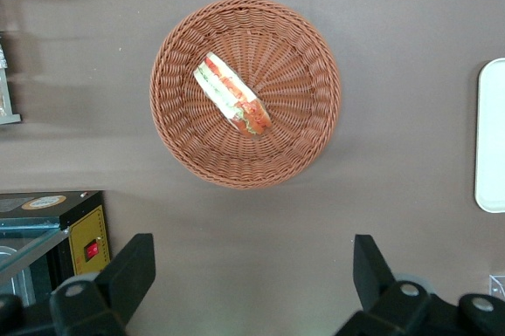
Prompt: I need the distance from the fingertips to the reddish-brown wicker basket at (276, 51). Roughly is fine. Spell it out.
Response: Forty-three centimetres.

